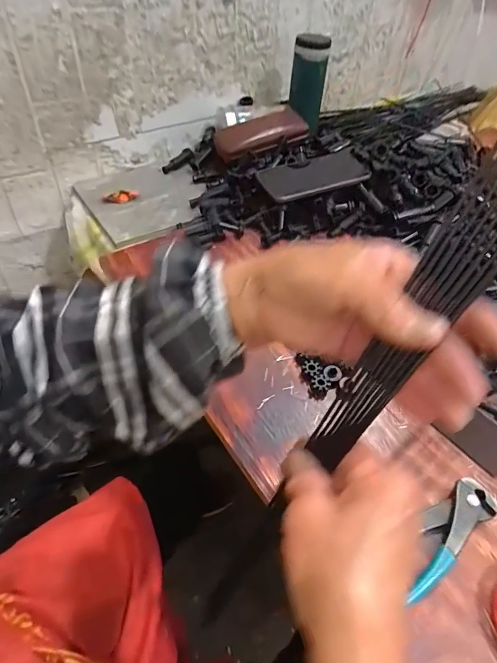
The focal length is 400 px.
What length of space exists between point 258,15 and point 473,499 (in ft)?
2.596

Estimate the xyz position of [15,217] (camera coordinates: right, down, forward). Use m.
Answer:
(-0.391, -0.191, 0.671)

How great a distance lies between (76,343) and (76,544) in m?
0.343

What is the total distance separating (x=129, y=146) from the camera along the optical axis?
27.97 inches

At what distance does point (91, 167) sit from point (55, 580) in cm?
61.7

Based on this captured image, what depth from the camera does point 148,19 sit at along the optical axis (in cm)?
61.1

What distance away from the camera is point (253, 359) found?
427 millimetres

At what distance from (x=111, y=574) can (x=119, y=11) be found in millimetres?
753

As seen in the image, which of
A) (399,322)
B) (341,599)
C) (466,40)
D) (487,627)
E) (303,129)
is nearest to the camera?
(341,599)

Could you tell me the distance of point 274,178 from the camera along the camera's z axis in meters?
0.624

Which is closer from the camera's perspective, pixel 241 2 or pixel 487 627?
pixel 487 627

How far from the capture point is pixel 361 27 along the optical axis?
827 millimetres

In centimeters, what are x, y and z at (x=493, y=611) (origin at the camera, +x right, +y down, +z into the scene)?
(17.4, 19.9, 28.4)

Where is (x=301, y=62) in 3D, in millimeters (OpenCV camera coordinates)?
(93, -471, 699)

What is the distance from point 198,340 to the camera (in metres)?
0.239

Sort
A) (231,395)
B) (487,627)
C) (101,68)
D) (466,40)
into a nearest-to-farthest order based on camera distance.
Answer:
(487,627), (231,395), (101,68), (466,40)

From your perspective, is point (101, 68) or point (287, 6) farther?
point (287, 6)

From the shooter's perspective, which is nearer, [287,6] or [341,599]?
[341,599]

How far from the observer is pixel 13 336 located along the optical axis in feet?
0.771

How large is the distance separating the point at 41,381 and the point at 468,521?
328 millimetres

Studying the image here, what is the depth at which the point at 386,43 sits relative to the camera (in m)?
0.889

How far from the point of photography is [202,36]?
663 mm

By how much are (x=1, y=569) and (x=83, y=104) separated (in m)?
0.640
